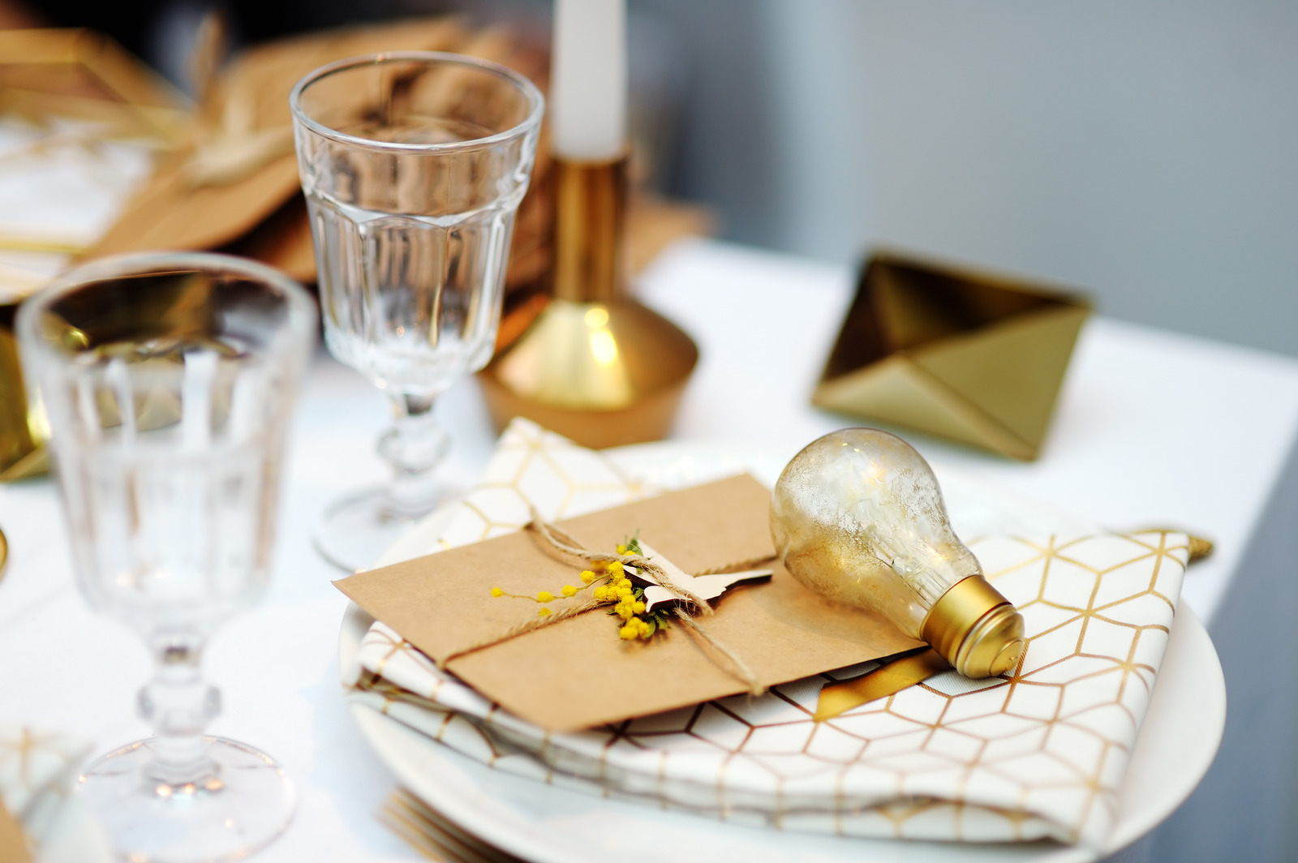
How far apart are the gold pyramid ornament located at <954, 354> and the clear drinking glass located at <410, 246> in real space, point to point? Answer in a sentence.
The distance separating the gold pyramid ornament located at <954, 354> and the clear drinking glass located at <410, 246> is roughly 252 mm.

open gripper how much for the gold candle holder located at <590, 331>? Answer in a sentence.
The real-world width of the gold candle holder located at <590, 331> is close to 73 mm.

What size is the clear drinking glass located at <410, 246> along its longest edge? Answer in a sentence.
In the real world, the longest dimension of the clear drinking glass located at <410, 246> is about 177 mm.

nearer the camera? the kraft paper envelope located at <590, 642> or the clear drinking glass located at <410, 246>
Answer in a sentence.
Looking at the kraft paper envelope located at <590, 642> and the clear drinking glass located at <410, 246>, what sits nearer the lens is the kraft paper envelope.

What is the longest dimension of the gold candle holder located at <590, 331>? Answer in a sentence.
The real-world length of the gold candle holder located at <590, 331> comes to approximately 110 mm.

